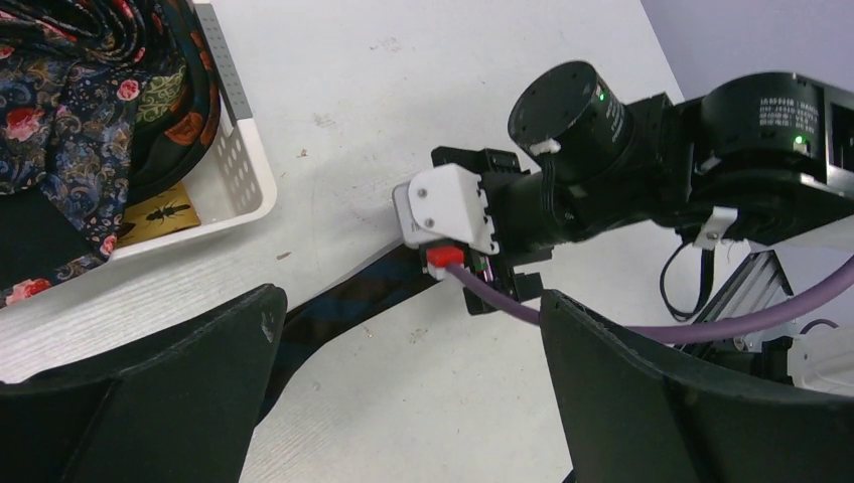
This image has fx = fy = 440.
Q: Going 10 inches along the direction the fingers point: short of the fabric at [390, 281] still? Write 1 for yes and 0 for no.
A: 0
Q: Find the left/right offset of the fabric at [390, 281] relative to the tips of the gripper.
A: left: 0.028 meters
